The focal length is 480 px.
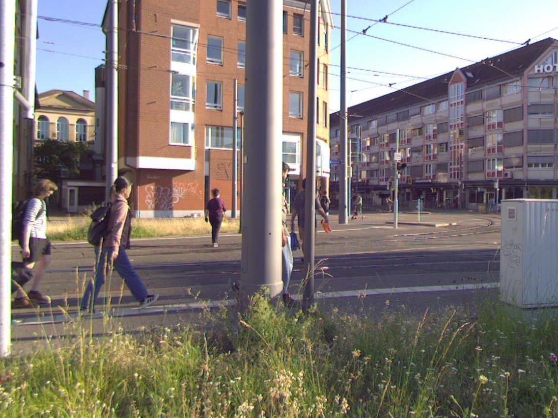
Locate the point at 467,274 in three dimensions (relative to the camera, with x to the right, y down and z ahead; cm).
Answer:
(320, 108, 797)

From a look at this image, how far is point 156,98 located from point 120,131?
3.32 m

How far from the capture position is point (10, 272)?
19.8ft

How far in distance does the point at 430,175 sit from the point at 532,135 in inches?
736

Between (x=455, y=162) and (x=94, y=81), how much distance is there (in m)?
54.7

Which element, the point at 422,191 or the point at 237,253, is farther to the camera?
the point at 422,191

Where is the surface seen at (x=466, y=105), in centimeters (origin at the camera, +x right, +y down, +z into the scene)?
(2594, -1382, 6438)

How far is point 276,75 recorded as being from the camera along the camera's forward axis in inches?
175

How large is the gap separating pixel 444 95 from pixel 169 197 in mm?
49078

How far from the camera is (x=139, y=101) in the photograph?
33.2 meters

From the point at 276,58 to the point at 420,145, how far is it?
74.6 meters

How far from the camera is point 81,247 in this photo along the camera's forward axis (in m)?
5.88

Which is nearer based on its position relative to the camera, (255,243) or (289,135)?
(255,243)

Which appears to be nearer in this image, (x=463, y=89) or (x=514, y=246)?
(x=514, y=246)

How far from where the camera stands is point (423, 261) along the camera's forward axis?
9.98 m

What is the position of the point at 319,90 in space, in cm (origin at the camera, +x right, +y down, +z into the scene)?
(359, -1012, 4223)

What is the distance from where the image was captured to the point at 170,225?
62.2ft

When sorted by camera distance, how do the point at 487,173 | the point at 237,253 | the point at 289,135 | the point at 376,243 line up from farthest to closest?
1. the point at 487,173
2. the point at 289,135
3. the point at 376,243
4. the point at 237,253

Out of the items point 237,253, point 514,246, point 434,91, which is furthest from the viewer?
point 434,91

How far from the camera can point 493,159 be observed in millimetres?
59952

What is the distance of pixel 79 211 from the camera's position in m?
5.86

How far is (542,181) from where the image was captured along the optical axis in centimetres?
5533

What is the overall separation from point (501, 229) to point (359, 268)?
4.34m
